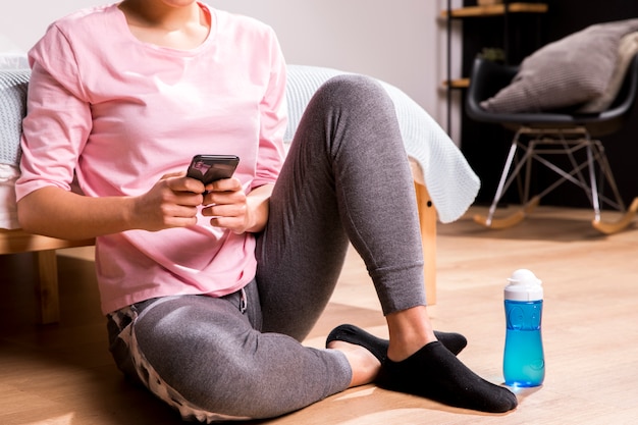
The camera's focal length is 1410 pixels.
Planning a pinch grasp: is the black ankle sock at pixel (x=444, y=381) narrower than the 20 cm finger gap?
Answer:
yes
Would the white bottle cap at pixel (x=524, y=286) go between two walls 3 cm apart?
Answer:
no
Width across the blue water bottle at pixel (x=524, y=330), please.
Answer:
approximately 6 cm
